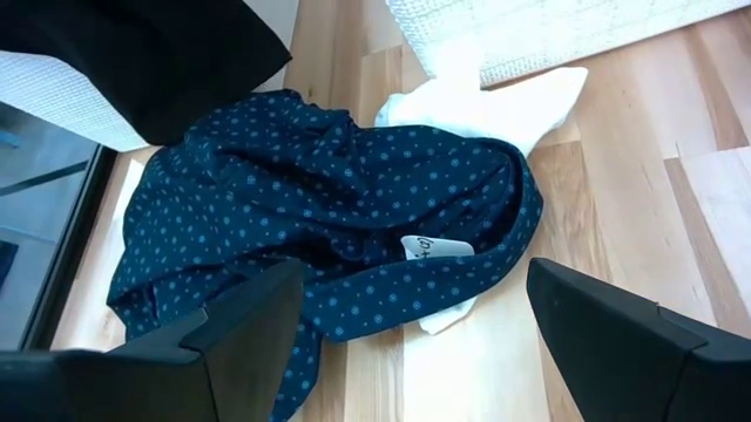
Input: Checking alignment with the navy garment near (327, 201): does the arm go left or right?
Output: left
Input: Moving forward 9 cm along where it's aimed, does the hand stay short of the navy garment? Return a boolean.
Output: true
